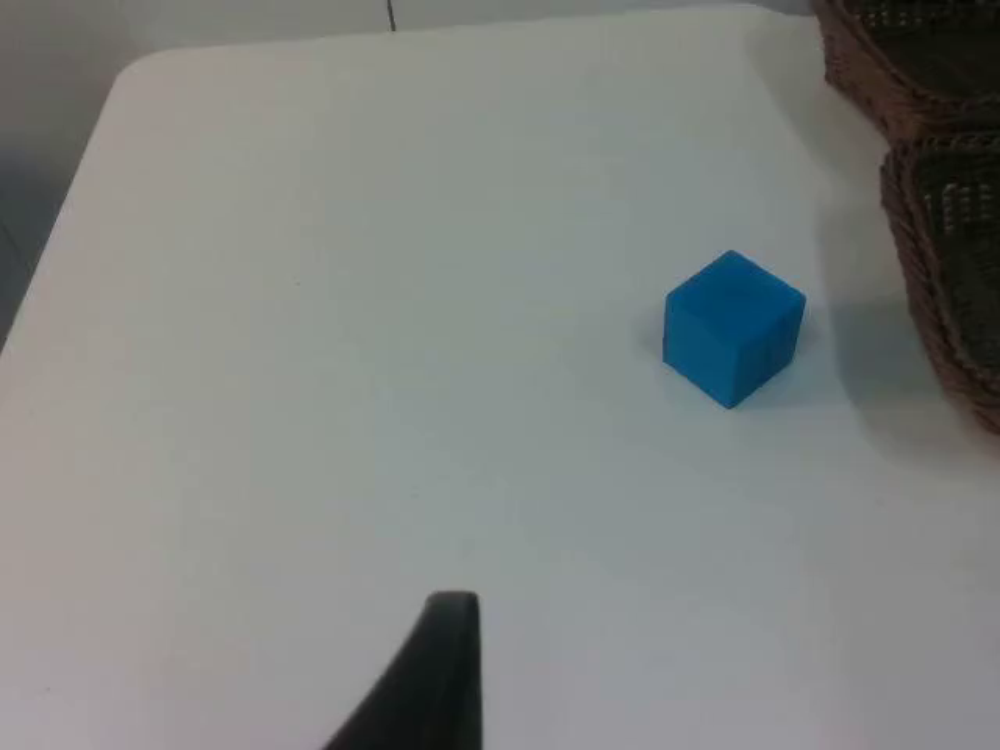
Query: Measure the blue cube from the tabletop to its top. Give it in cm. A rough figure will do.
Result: 5 centimetres
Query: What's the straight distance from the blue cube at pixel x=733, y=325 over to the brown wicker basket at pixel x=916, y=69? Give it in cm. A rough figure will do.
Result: 30 centimetres
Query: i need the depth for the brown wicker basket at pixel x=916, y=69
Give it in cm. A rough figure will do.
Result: 64 centimetres
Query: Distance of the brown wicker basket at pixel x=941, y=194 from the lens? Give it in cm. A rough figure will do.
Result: 53 centimetres
